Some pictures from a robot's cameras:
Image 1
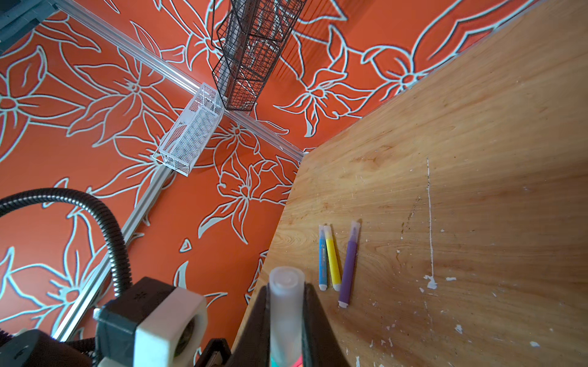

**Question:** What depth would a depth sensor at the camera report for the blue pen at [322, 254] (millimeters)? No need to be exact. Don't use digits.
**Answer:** Four hundred twenty-three millimetres

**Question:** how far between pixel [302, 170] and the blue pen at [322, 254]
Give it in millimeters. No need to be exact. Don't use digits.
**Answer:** Four hundred twenty-two millimetres

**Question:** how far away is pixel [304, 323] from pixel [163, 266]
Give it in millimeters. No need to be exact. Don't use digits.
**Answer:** Seven hundred eighteen millimetres

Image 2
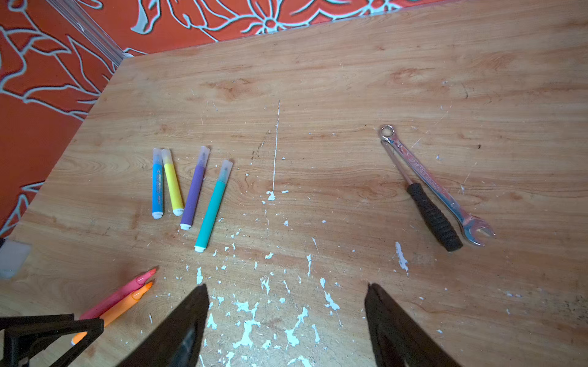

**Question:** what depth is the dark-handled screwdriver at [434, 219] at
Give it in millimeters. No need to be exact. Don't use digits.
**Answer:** Two hundred sixteen millimetres

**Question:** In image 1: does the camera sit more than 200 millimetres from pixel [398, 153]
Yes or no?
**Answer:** Yes

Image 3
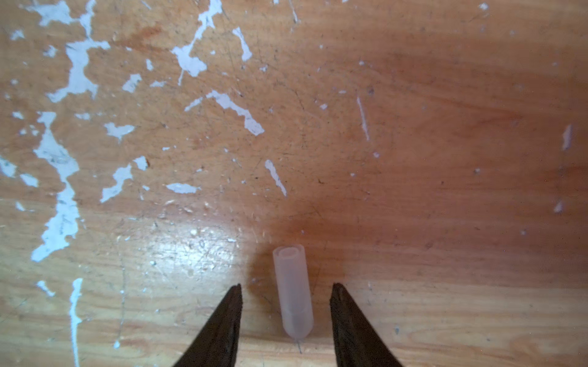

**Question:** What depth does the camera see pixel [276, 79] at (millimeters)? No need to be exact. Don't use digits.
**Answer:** One hundred one millimetres

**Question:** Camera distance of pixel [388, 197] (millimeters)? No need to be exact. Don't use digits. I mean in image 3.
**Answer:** One hundred five millimetres

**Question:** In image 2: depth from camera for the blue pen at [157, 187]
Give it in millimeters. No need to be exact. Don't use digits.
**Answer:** Three hundred fifty-two millimetres

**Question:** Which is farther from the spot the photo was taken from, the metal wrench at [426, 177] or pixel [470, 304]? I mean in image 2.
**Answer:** The metal wrench at [426, 177]

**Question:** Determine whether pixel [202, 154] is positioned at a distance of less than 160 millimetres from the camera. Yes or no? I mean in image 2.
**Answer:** No

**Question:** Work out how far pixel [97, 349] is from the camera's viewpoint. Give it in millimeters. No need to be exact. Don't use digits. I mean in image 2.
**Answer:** Two hundred seventy-eight millimetres

